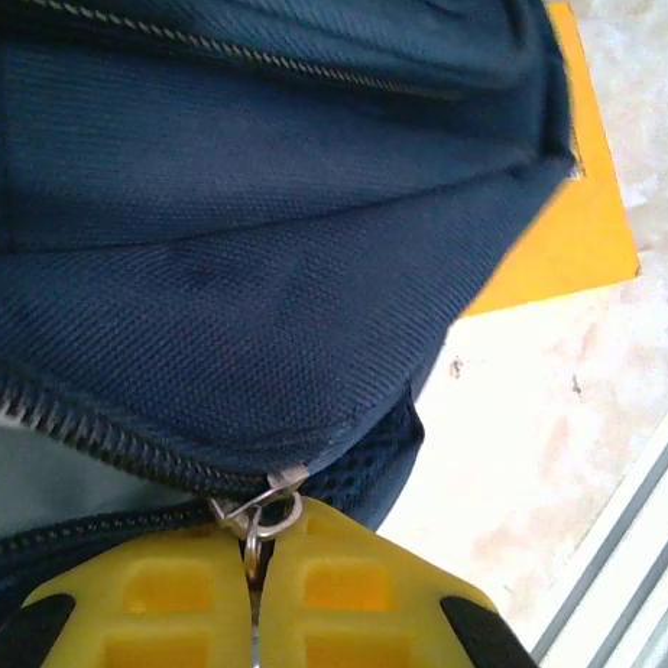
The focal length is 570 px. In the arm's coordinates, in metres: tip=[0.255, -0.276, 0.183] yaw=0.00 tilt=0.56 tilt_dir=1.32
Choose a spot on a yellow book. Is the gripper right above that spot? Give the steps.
Yellow book: at (577, 246)
Going straight down, the gripper lands at: (200, 432)
Gap right in the image: about 0.175 m
Gap up in the image: about 0.088 m
Image right, in the arm's axes = (cos(yaw), sin(yaw)) = (cos(0.00), sin(0.00)) = (1.000, 0.000)
Image up, in the arm's axes = (-sin(yaw), cos(yaw)) = (0.000, 1.000)
Move = gap right * image right + gap up * image up = 0.175 * (1.000, 0.000) + 0.088 * (0.000, 1.000) = (0.175, 0.088) m
New position = tip + move = (0.255, -0.276) + (0.175, 0.088) = (0.430, -0.188) m
Distance to move = sqrt(0.175^2 + 0.088^2) = 0.196 m
Lined up (within 0.02 m)? 0.196 >= 0.02, so no
